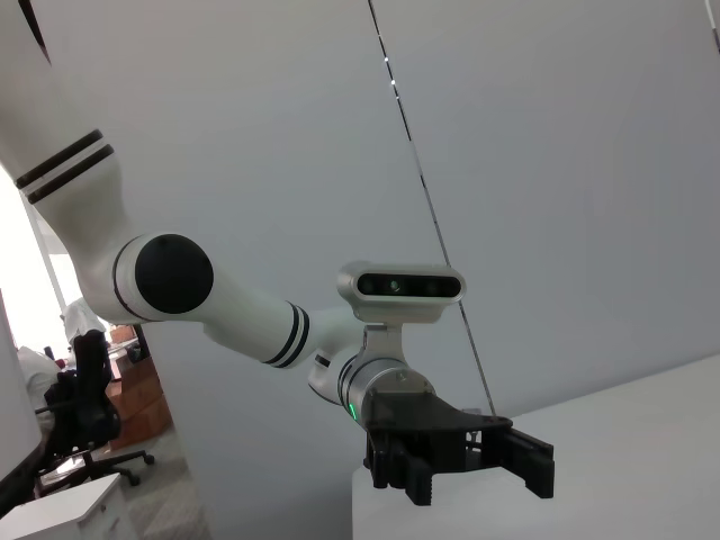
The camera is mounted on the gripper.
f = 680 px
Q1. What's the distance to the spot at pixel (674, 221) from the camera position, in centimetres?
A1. 88.3 centimetres

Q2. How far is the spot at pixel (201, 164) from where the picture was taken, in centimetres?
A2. 87.6 centimetres

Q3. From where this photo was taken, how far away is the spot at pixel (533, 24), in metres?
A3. 0.857 metres

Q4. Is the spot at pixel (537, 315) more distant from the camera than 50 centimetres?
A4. yes

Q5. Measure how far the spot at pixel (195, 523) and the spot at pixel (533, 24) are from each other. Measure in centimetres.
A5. 214.9 centimetres

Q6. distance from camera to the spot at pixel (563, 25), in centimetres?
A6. 85.7 centimetres

